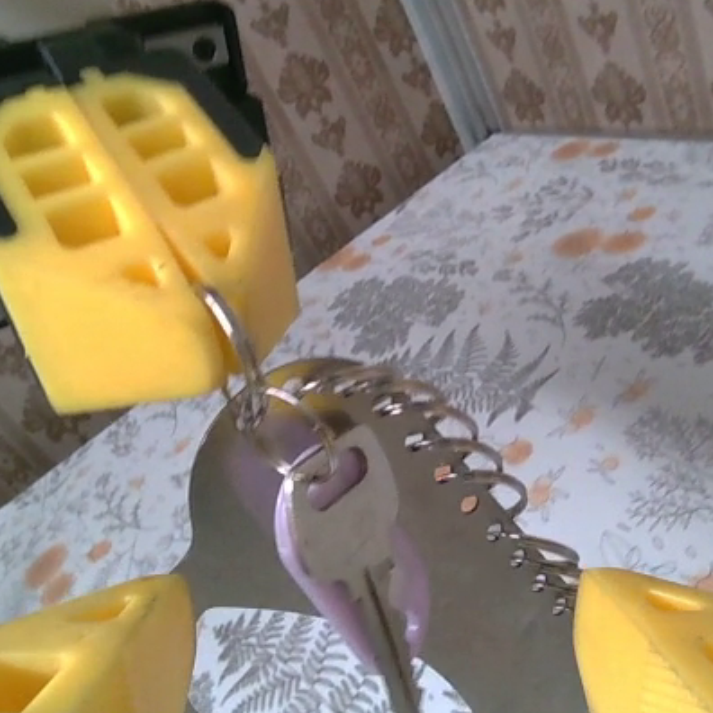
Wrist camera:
Q: Based on this camera view, which vertical direction (down or up) increases the gripper's clearance from the metal coil at pixel x=353, y=380?
[A] up
[B] down
A: B
Q: Is the gap between the gripper fingertips and the key at pixel x=344, y=533 larger than 3 centimeters, measured in a straight line?
[A] No
[B] Yes
A: A
Q: fingertips short of the metal coil at pixel x=353, y=380 after moving the gripper 5 centimeters forward?
[A] Yes
[B] No
A: B
